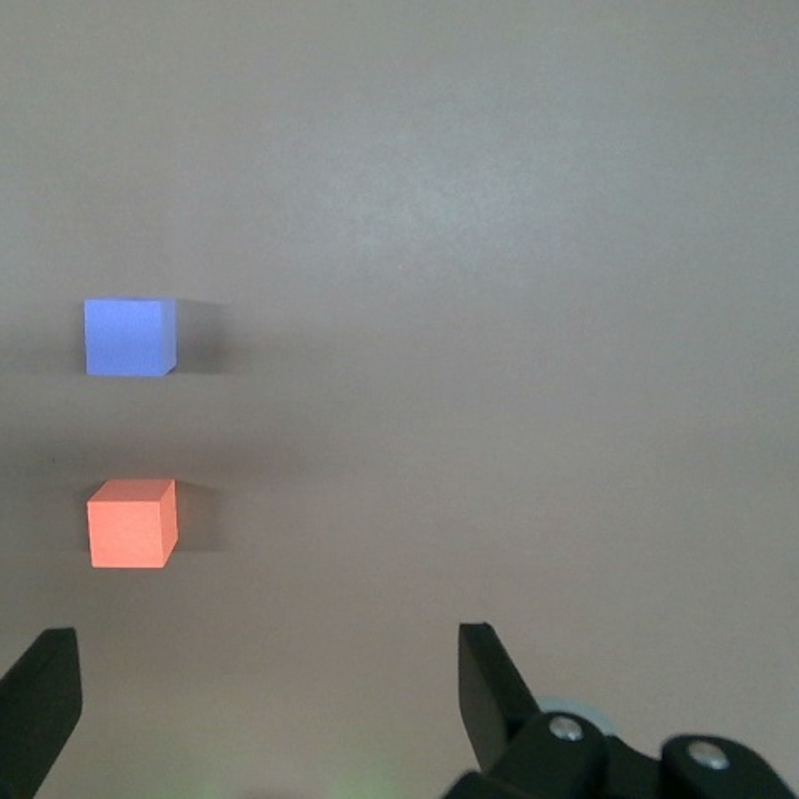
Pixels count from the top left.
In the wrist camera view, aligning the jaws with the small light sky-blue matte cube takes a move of 0.129 meters to the left and 0.077 meters up.
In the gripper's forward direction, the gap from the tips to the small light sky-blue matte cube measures 0.351 meters.
